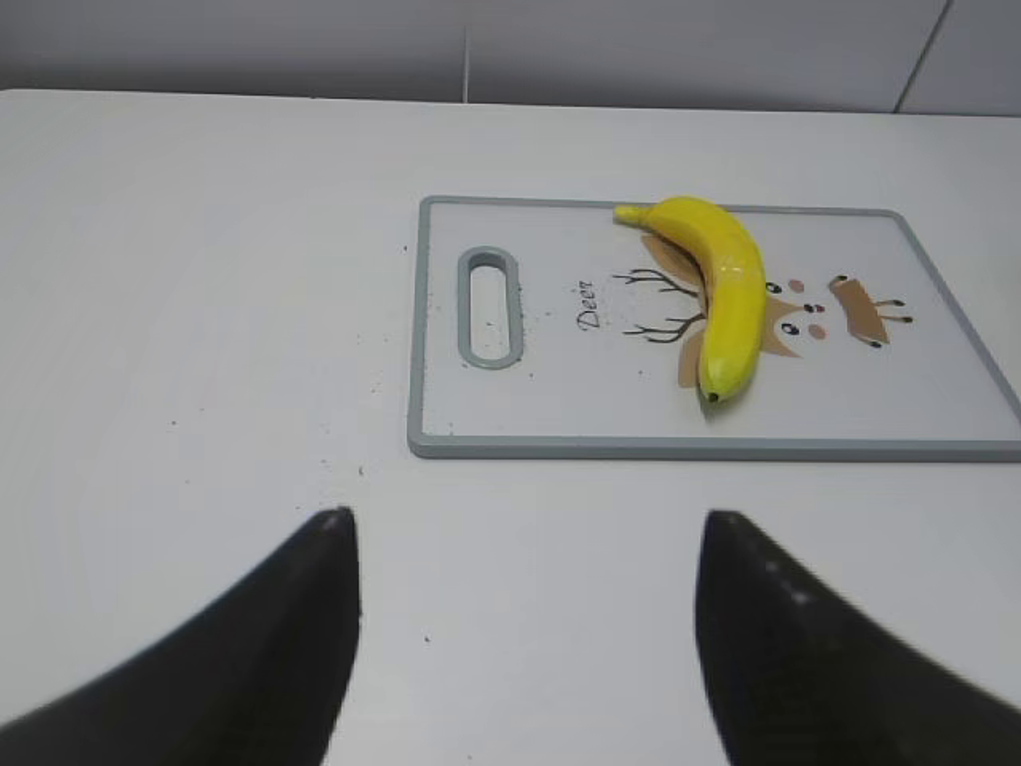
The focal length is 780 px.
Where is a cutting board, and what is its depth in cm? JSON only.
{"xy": [479, 434], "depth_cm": 42.7}
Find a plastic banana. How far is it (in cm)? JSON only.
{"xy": [721, 297], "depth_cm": 47.2}
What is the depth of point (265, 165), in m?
0.576
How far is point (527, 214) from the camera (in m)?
0.557
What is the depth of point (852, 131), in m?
0.675
